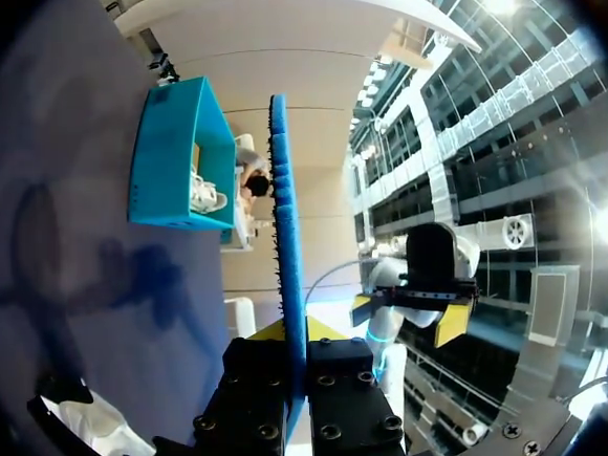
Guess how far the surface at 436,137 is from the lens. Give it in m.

Its depth is about 3.786 metres.

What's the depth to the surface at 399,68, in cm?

Roughly 404.1 centimetres from the viewpoint.

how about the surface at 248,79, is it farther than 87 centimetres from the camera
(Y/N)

Y

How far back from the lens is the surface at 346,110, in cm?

Depth: 220.2 centimetres.

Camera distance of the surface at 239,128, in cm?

Depth: 230.6 centimetres.

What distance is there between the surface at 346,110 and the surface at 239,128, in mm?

I'd say 1231 millimetres.

